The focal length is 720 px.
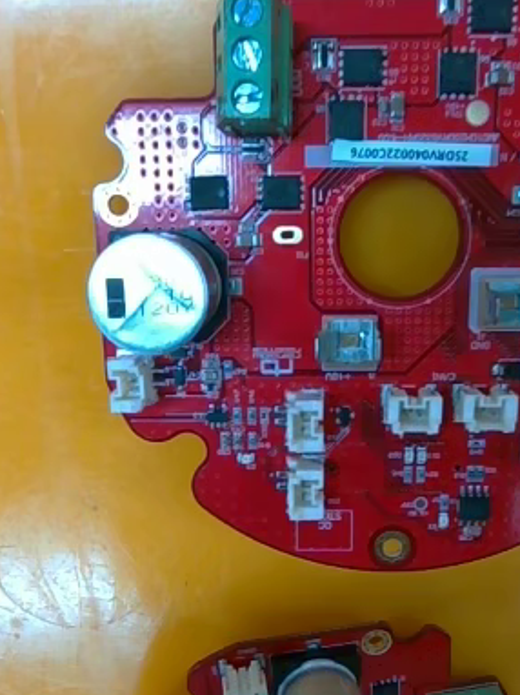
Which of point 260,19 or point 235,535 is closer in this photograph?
point 260,19

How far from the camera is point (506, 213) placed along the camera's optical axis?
0.348ft

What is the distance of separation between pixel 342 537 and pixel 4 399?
64 mm

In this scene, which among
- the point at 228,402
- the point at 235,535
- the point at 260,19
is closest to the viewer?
the point at 260,19

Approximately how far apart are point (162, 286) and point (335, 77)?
0.131 ft

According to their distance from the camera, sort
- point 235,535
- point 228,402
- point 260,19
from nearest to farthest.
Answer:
point 260,19, point 228,402, point 235,535

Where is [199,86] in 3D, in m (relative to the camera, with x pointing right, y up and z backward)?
(-0.009, 0.039, -0.110)

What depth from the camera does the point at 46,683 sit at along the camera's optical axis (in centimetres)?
14.9

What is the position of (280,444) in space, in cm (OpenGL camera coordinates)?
(0.3, -1.6, -11.4)

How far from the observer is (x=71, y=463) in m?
0.131

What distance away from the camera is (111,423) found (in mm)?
128

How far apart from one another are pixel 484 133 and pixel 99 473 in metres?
0.087

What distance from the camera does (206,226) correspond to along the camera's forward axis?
110 millimetres

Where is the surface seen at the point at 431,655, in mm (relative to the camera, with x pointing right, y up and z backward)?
(34, -61, -134)

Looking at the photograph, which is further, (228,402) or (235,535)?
(235,535)

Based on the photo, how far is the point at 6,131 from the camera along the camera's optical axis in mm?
114

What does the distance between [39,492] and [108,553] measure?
18mm

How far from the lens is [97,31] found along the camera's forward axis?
0.358 feet

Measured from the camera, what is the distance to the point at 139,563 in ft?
0.450

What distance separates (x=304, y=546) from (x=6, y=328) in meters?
0.062

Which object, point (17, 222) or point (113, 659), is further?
point (113, 659)

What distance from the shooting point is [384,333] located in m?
0.110

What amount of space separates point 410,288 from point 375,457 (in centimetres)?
2.8
